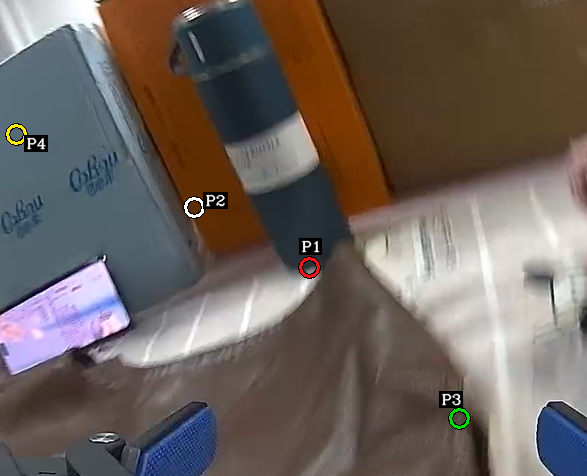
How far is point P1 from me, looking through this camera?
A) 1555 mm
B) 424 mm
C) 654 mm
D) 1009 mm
B)
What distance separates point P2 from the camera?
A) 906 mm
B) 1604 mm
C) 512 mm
C)
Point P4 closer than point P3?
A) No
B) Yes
A)
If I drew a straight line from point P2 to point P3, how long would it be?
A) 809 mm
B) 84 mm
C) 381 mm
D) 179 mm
C)
